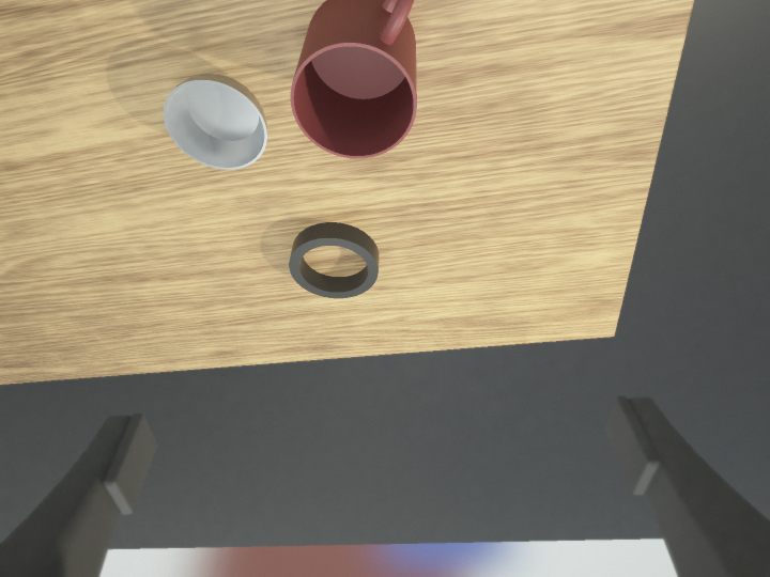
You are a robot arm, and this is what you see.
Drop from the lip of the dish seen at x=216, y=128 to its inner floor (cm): 2.7 cm
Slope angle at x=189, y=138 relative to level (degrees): 70°
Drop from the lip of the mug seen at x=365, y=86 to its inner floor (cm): 8.1 cm
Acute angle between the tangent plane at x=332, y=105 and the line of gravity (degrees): 0°
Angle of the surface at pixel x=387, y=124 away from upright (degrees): 0°
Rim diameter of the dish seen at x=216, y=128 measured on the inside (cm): 8.0 cm
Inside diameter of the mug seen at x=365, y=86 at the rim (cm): 8.2 cm
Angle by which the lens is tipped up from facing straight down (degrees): 49°
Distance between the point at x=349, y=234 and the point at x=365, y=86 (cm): 16.2 cm
